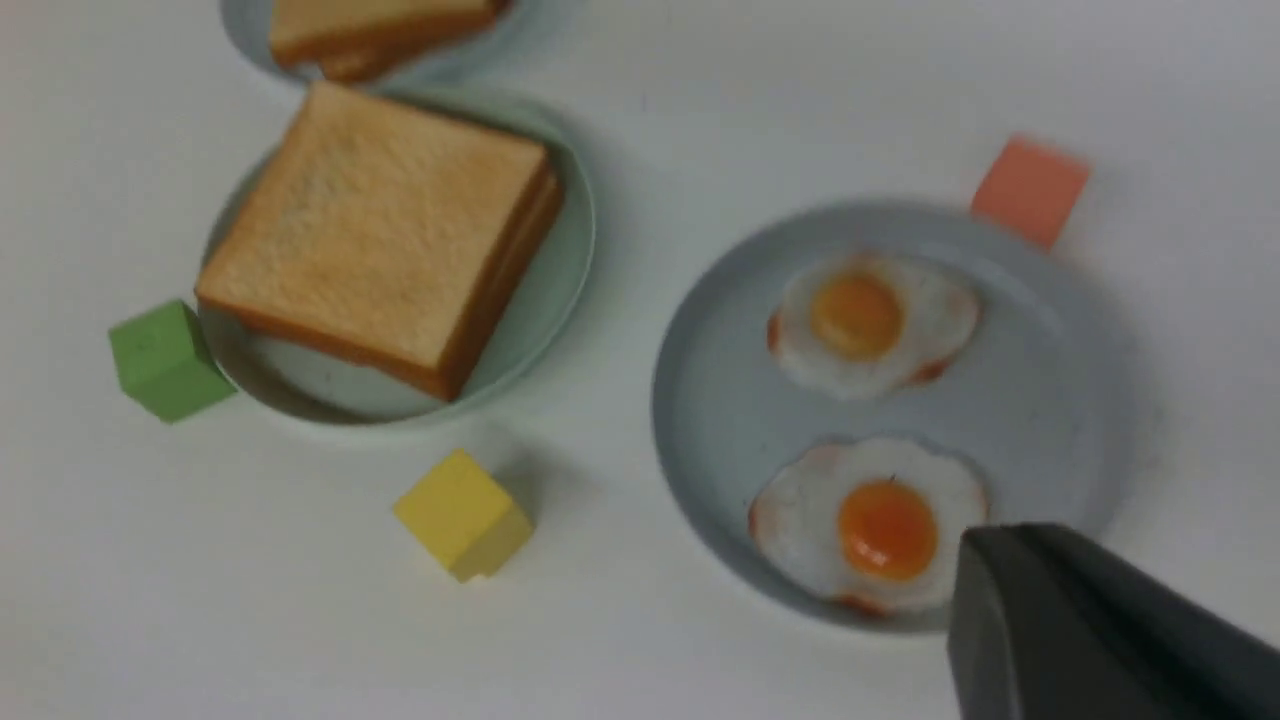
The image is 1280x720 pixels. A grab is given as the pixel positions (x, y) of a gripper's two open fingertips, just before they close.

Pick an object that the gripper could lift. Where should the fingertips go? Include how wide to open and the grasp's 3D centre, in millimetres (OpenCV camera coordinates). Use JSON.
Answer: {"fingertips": [[407, 573], [514, 460]], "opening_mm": 61, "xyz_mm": [-80, 57, 369]}

